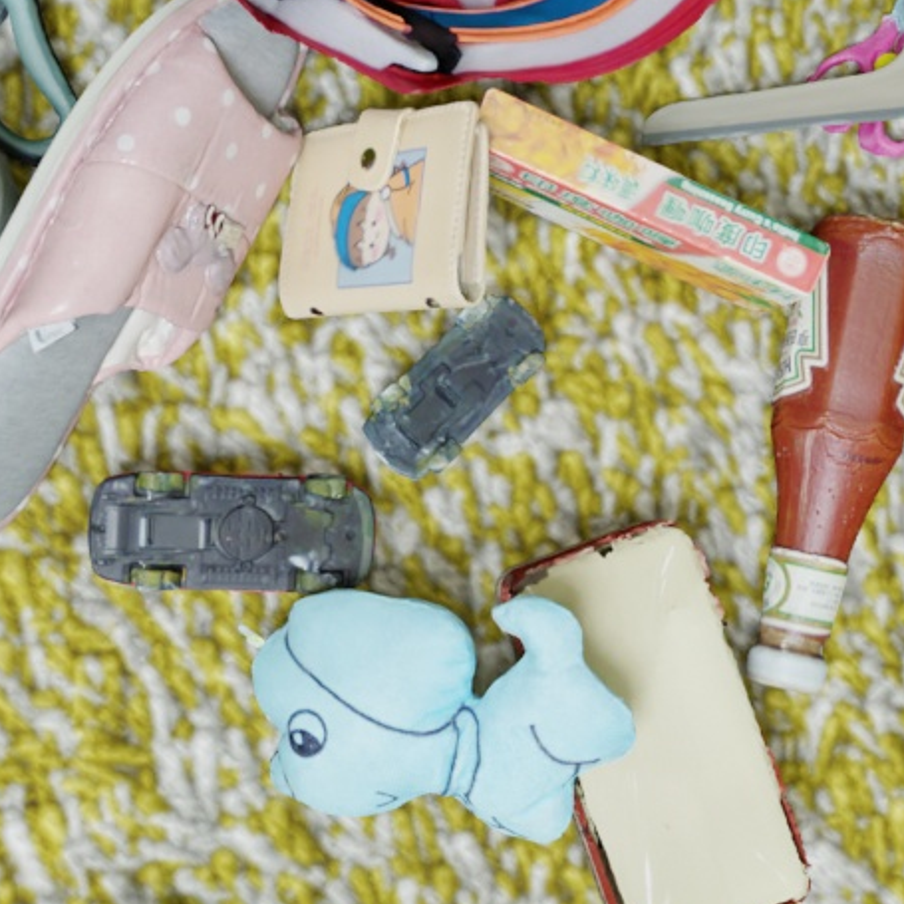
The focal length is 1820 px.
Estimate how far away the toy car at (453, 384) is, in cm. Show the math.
Edge pixels: (528, 312), (383, 459)
Physical size ≈ 8.9 cm
Size in pixels = √((528 − 383)² + (459 − 312)²) = 206 px
Depth = focal length × physical size ÷ size in pixels = 1820 × 8.9 ÷ 206 = 78.6 cm
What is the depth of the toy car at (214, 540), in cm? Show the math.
Edge pixels: (88, 529), (375, 534)
Physical size ≈ 12.1 cm
Size in pixels = √((375 − 88)² + (534 − 529)²) = 287 px
Depth = focal length × physical size ÷ size in pixels = 1820 × 12.1 ÷ 287 = 76.7 cm
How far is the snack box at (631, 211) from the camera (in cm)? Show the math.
Edge pixels: (480, 116), (823, 273)
Physical size ≈ 16.1 cm
Size in pixels = √((823 − 480)² + (273 − 116)²) = 377 px
Depth = focal length × physical size ÷ size in pixels = 1820 × 16.1 ÷ 377 = 77.7 cm
